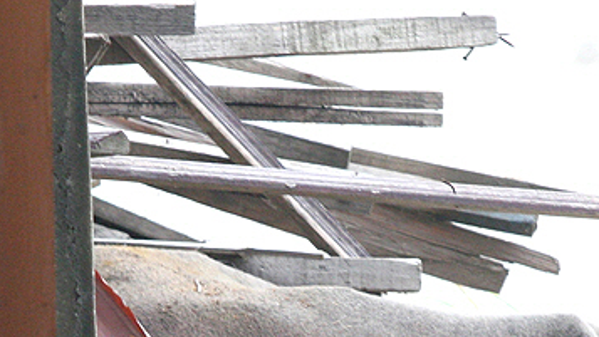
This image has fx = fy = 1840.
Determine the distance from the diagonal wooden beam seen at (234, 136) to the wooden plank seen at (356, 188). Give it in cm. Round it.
16 centimeters.
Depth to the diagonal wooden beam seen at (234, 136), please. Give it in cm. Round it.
182 centimeters.
